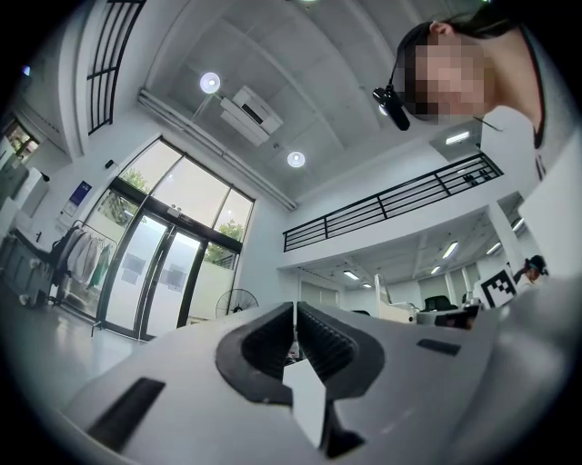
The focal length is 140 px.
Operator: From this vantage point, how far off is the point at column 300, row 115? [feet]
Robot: about 11.5 feet
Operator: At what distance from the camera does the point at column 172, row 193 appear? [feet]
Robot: about 8.8 feet
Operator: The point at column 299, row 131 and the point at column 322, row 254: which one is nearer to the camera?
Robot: the point at column 322, row 254
